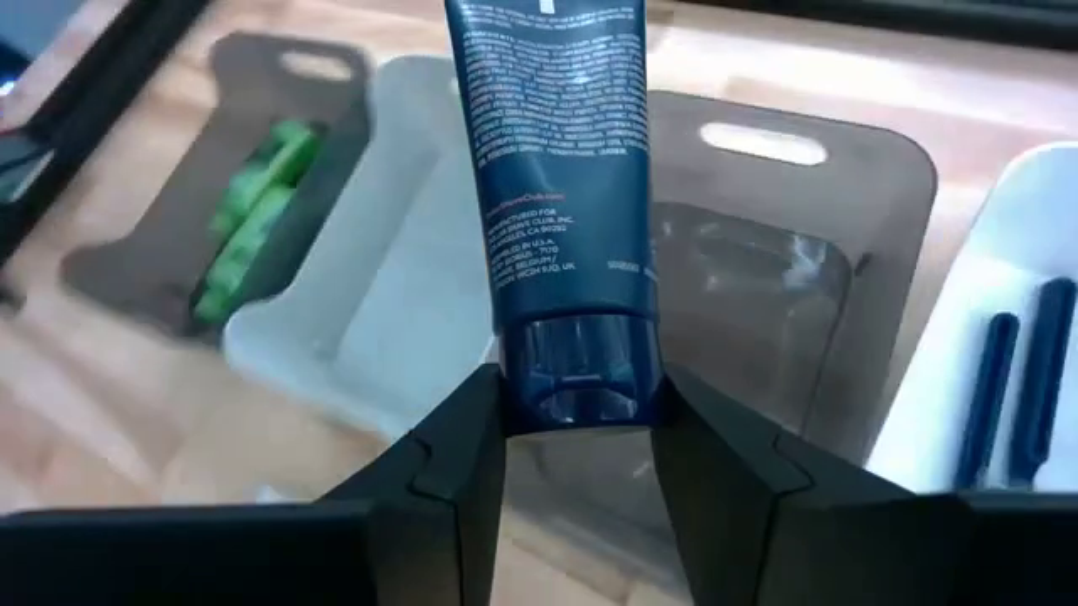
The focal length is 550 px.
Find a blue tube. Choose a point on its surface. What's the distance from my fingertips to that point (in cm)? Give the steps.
Where the fingertips would meet: at (590, 395), depth ≈ 10.9 cm
Blue tube: at (548, 53), depth ≈ 10.6 cm
Forward = object depth - fingertip depth = 10.6 - 10.9 = -0.3 cm
Right of the fingertips ≈ -0.8 cm
Down from the fingertips ≈ -6.7 cm
Straight-line distance = √(forward² + right² + down²) = √((-0.3)² + (-0.8)² + (-6.7)²) = 6.8 cm
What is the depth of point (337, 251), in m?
0.319
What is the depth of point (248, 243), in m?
0.357
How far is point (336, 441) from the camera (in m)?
0.322
